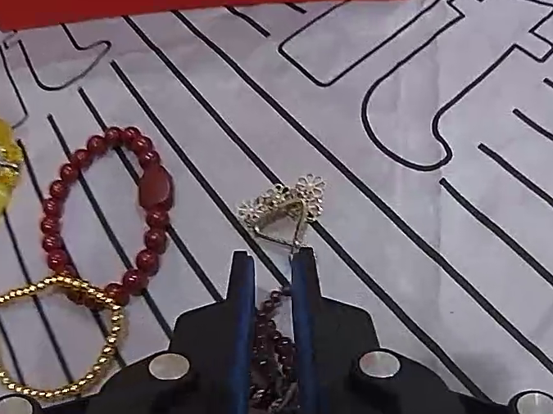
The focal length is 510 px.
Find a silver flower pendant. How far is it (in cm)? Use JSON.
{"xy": [284, 212], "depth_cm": 15.7}
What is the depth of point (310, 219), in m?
0.154
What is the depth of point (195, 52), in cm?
20.8
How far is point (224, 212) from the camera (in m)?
0.163
